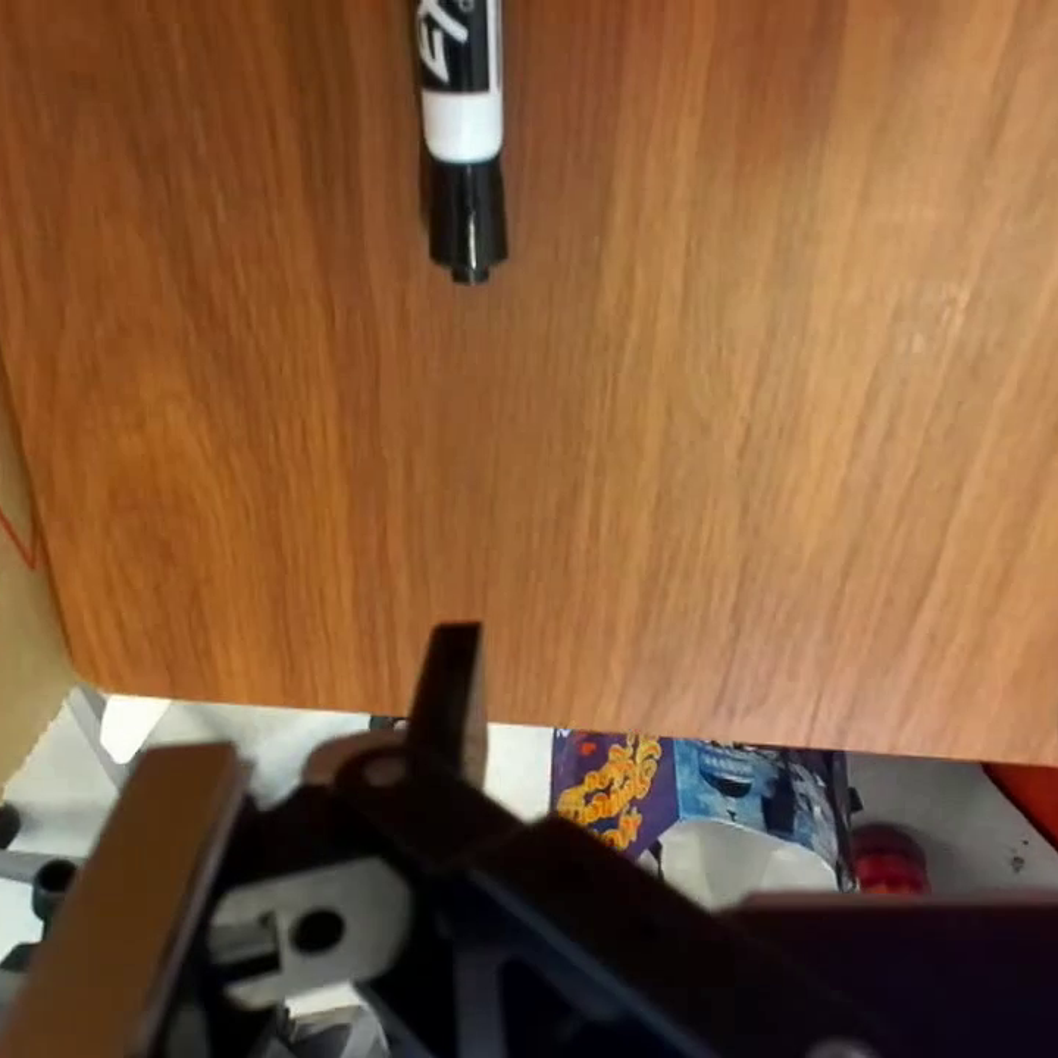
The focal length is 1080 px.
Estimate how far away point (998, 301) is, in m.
0.258
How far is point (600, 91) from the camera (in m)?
0.234
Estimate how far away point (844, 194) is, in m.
0.244
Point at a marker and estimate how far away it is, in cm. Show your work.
Position in the image: (466, 163)
Endpoints: (425, 143), (501, 141)
Size in the image = sqrt((501 - 425)**2 + (143 - 141)**2) = 76 px
Physical size ~ 1.6 cm
Distance = focal length * physical size / size in the image = 1080 * 1.6 / 76 = 22.7 cm
